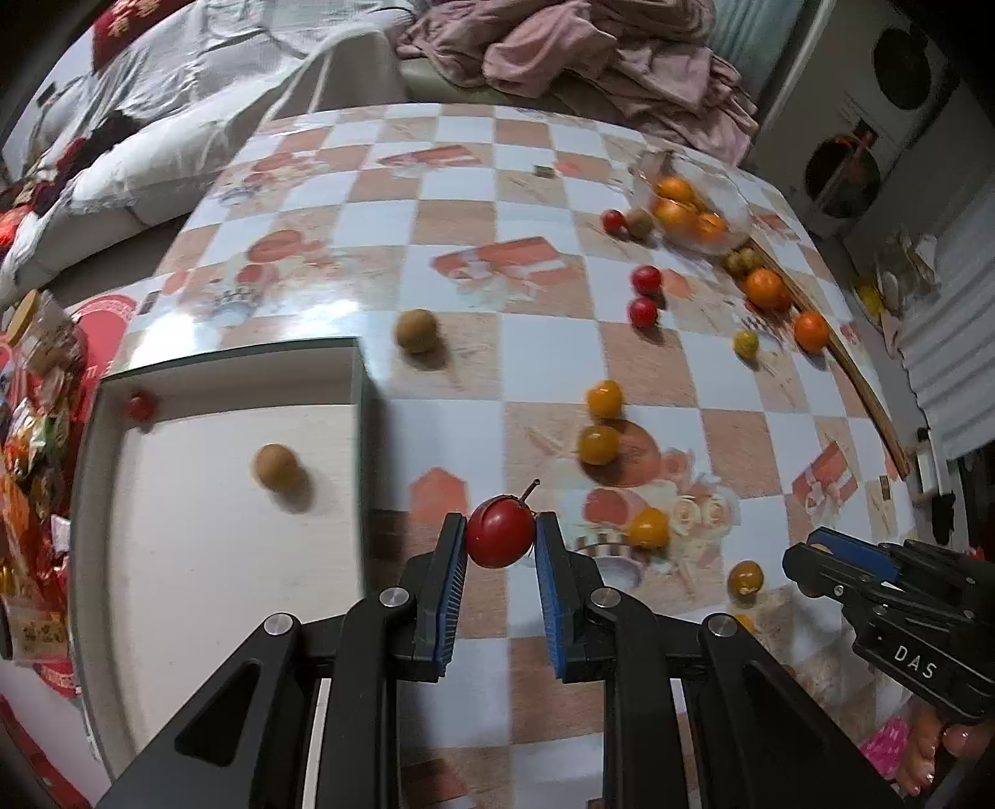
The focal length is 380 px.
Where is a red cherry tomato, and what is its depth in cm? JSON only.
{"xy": [502, 523], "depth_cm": 11.2}
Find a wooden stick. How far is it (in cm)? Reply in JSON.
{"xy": [800, 296], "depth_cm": 29.3}
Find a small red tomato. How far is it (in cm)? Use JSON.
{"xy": [647, 279], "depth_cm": 25.2}
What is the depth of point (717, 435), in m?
0.227
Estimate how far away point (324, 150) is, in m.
0.313
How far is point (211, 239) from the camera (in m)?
0.250
